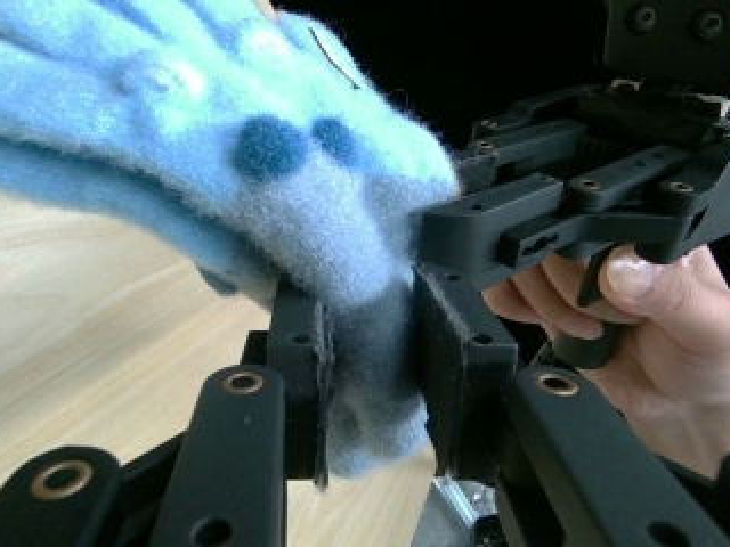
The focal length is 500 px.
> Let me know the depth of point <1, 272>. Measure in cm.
19.0
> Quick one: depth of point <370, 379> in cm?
9.0
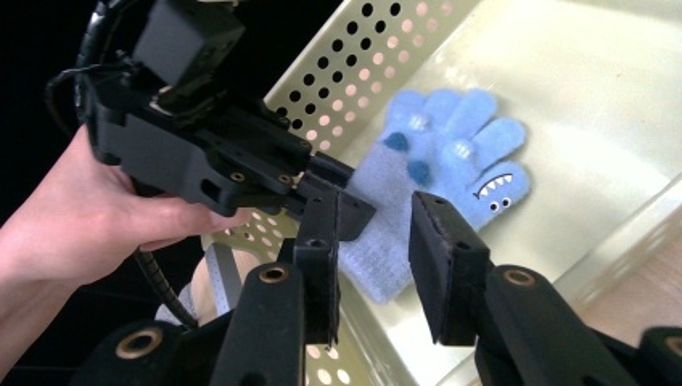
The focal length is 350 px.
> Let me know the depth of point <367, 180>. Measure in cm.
18.4
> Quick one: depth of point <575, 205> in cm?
17.1
